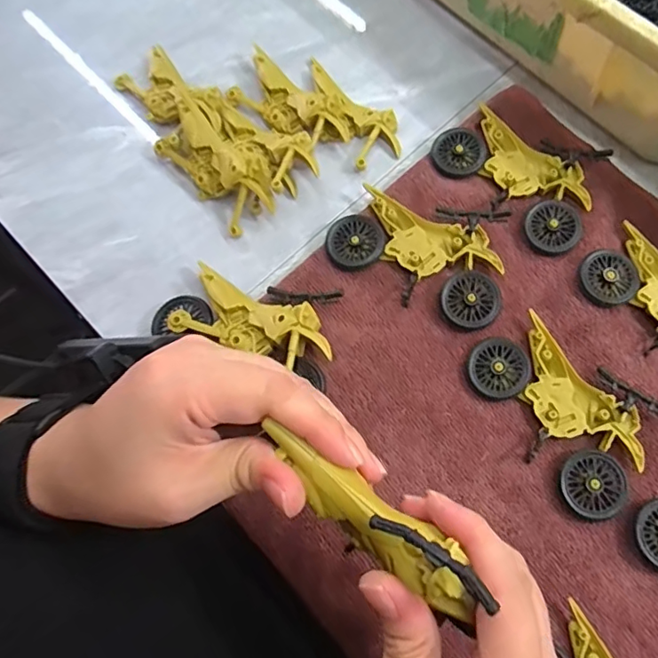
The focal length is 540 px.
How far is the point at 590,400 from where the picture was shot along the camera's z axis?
0.309 m

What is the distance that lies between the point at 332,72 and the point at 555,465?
1.083 ft

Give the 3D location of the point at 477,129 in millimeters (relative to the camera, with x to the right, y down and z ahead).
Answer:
(108, -144, 378)

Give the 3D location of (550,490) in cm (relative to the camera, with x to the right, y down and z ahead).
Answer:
(12.9, 9.4, 30.3)

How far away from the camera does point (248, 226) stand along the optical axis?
382mm

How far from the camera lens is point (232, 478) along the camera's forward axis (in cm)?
21.1

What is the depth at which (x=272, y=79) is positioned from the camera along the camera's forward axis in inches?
16.02

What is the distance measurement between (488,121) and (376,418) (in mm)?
226

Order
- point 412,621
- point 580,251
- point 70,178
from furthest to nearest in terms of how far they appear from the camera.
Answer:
point 70,178 → point 580,251 → point 412,621

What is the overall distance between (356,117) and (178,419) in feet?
0.895

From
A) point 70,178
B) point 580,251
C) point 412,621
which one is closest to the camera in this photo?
point 412,621

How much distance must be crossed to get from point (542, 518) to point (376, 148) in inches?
10.62

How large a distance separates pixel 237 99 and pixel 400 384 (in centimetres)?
24.5

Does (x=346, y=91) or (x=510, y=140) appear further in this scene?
(x=346, y=91)

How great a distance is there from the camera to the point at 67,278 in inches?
15.29

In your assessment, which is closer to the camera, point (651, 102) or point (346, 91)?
point (651, 102)

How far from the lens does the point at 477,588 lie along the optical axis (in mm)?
169

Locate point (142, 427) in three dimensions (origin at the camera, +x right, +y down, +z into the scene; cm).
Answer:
(-6.4, 3.5, 20.3)

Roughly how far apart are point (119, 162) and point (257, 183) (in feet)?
0.373

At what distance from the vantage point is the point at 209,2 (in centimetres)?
45.6

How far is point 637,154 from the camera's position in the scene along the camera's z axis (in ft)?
1.210

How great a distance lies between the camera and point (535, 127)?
1.212 ft

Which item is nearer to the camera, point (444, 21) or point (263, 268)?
point (263, 268)
